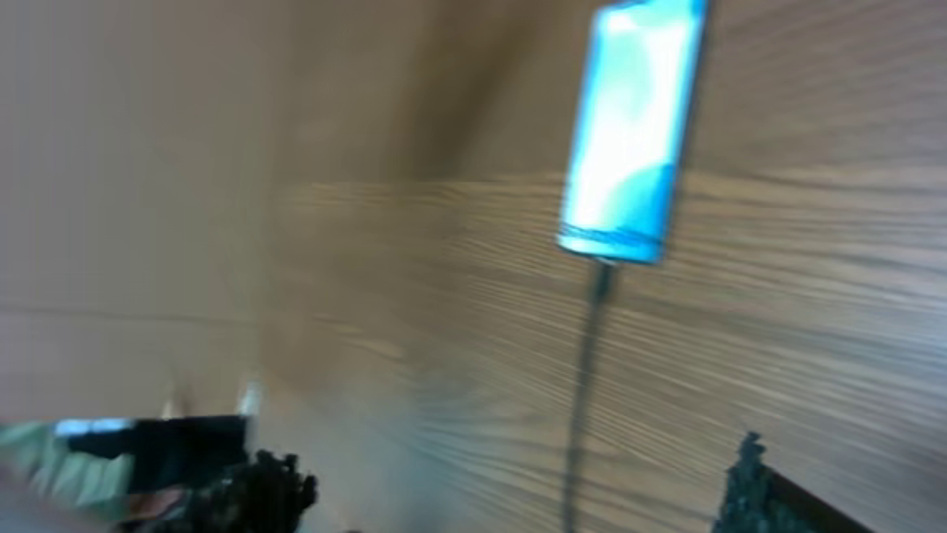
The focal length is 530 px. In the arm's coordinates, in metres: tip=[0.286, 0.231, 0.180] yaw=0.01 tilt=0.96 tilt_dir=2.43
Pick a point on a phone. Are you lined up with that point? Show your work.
Phone: pixel (647, 33)
Where the gripper would land if it went straight down: (846, 417)
Offset right in the picture ≈ -0.085 m
Offset up in the picture ≈ 0.217 m
Picture right, in the arm's axes = (cos(yaw), sin(yaw)) = (cos(0.01), sin(0.01)) = (1.000, 0.010)
Picture up, in the arm's axes = (-sin(yaw), cos(yaw)) = (-0.010, 1.000)
Move = offset right × picture right + offset up × picture up = -0.085 × (1.000, 0.010) + 0.217 × (-0.010, 1.000) = (-0.087, 0.216) m
Target = tip + move = (0.286, 0.231) + (-0.087, 0.216) = (0.199, 0.447) m
Length of the move = √((-0.087)² + 0.216²) = 0.233 m
Lined up (within 0.02 m)? 0.233 ≥ 0.02, so no
